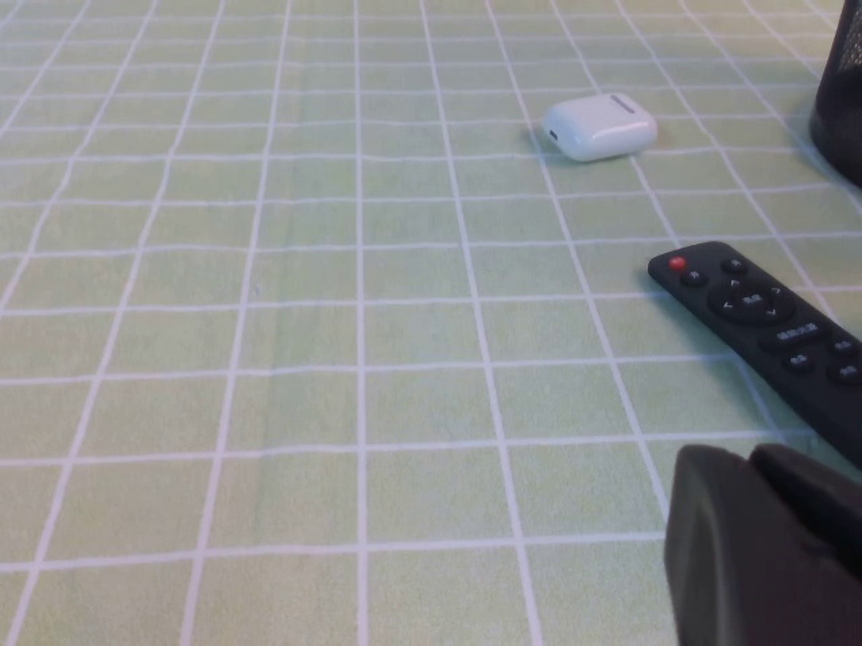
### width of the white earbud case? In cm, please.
5 centimetres

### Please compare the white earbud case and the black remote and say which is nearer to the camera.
the black remote

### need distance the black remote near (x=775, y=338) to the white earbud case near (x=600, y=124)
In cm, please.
17 centimetres

